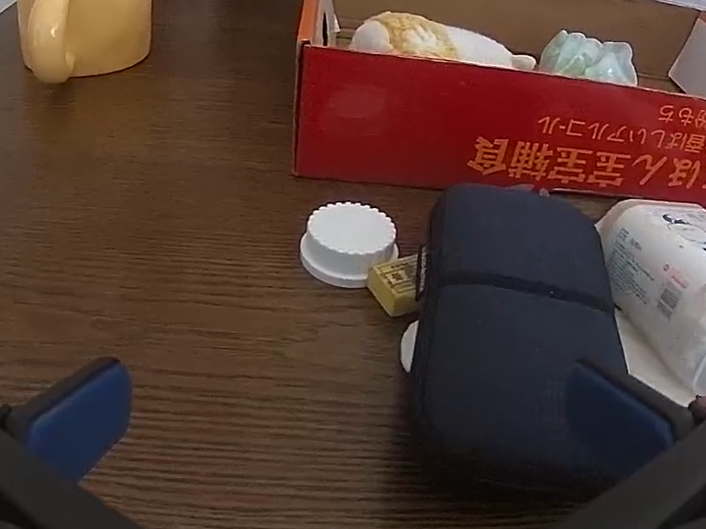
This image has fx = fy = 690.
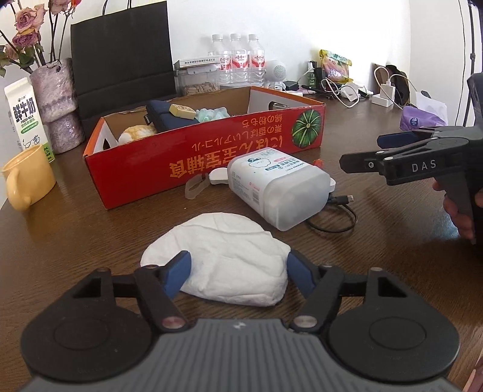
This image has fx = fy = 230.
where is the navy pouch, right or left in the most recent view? left
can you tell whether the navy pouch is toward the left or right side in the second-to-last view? right
